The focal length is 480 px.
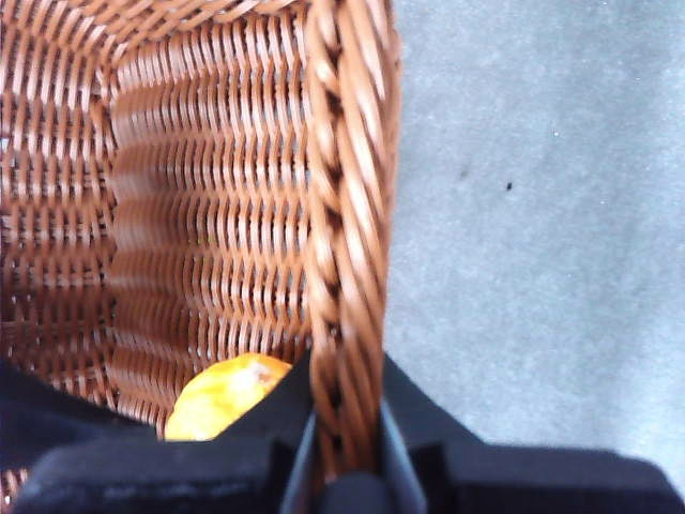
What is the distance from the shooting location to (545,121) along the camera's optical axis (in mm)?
244

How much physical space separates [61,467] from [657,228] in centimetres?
24.0

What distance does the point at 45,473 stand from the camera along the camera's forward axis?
0.053 m

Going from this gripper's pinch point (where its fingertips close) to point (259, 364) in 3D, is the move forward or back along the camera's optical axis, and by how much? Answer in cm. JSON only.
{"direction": "forward", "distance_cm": 2.3}

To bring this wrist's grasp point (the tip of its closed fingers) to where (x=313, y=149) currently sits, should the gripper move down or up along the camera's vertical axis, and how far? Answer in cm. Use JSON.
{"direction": "up", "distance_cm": 4.7}

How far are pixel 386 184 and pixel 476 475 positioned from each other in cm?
5.4

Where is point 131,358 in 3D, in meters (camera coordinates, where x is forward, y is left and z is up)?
(0.228, 0.103, -0.048)

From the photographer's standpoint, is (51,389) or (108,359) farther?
(108,359)

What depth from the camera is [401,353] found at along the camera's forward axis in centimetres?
25.9

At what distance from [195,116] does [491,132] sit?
14.8 cm

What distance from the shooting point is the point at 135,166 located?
0.737 feet

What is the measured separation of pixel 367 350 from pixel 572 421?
0.174 metres

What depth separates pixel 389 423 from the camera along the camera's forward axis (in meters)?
0.086

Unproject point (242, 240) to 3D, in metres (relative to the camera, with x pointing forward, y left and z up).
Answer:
(0.184, 0.042, 0.006)

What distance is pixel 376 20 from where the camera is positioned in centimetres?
8.7

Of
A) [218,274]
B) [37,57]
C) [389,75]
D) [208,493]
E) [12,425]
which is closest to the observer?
[208,493]

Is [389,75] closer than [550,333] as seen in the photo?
Yes

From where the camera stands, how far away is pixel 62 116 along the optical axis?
0.732 feet

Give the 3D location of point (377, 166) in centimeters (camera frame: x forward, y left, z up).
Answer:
(8.9, -0.5, 1.7)

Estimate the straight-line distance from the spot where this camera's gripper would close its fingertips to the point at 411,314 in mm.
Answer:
130

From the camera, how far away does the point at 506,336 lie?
23.9cm

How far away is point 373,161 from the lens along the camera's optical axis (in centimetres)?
8.9

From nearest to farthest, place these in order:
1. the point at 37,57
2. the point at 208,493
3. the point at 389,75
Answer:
the point at 208,493 → the point at 389,75 → the point at 37,57

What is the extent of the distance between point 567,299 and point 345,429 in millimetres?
172

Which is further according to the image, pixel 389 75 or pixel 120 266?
pixel 120 266

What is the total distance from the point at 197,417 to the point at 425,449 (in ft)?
0.351

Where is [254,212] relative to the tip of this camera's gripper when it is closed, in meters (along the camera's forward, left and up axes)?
(0.047, 0.036, 0.042)
